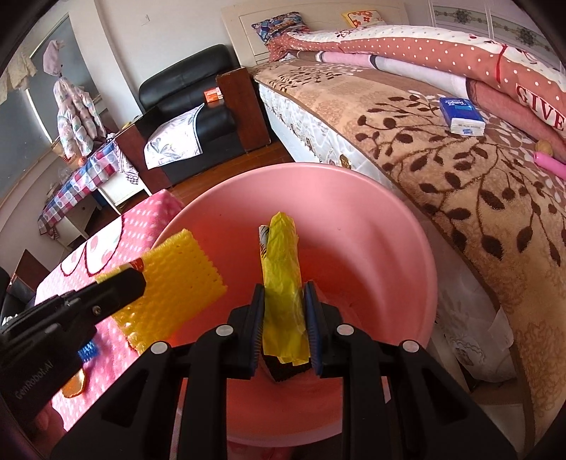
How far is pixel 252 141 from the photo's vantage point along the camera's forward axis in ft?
4.231

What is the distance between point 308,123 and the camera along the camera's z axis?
0.545 metres

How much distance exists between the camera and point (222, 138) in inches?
47.47

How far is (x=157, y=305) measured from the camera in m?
0.111

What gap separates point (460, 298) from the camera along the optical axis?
0.609 ft

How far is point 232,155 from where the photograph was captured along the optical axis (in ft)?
4.314

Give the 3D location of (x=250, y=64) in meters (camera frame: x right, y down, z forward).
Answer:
(-0.267, -1.348, 1.341)

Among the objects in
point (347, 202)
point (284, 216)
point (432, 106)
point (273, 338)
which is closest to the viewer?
point (273, 338)

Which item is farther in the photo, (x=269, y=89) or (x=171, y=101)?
(x=171, y=101)

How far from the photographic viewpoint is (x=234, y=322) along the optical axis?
0.290 ft

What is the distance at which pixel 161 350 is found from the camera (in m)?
0.063

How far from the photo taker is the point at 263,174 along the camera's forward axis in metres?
0.213

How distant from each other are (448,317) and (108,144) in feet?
5.872

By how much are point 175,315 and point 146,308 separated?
0.019 meters

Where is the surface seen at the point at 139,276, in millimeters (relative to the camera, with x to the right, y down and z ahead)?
(-87, 26, 109)

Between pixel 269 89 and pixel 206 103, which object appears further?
pixel 206 103

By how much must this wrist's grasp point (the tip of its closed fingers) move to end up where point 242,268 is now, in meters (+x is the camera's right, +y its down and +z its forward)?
(-0.055, 0.009, 0.146)

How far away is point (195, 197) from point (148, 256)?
119.0 centimetres

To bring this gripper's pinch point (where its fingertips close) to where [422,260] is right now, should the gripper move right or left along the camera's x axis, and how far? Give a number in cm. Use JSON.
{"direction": "right", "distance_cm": 8.5}

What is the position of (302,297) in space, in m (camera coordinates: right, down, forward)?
(0.010, 0.035, 0.115)

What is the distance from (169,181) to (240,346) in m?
1.515

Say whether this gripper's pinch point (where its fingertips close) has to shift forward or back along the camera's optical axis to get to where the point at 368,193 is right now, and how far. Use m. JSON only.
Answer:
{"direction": "forward", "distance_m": 0.042}

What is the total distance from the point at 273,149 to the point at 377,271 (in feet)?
4.016

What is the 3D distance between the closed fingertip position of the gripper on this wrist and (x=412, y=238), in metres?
0.092

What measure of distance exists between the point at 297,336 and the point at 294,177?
5.99 inches

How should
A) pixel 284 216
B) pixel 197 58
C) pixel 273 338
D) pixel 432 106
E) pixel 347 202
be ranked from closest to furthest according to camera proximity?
pixel 273 338
pixel 284 216
pixel 347 202
pixel 432 106
pixel 197 58

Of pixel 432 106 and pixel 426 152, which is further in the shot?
pixel 432 106
